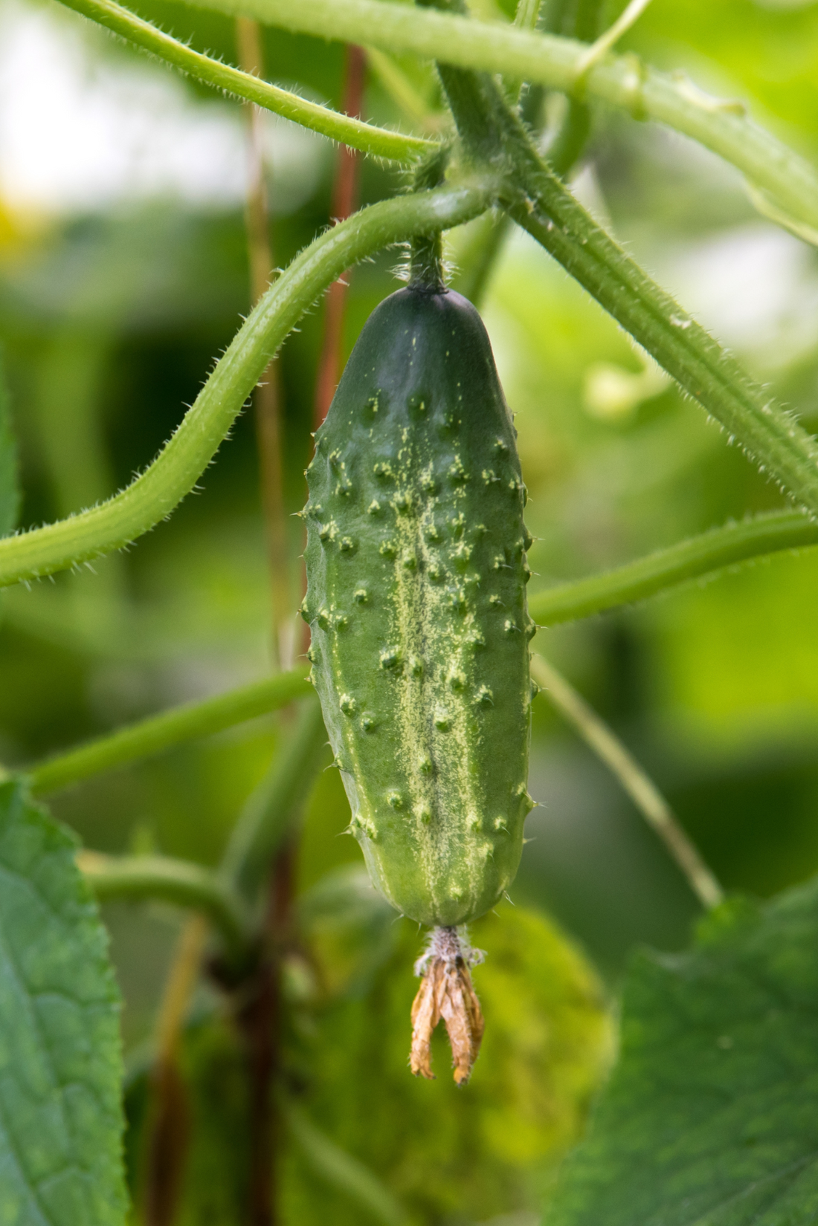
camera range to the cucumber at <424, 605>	0.29 m
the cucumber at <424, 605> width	0.03 m
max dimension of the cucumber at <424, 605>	0.09 m
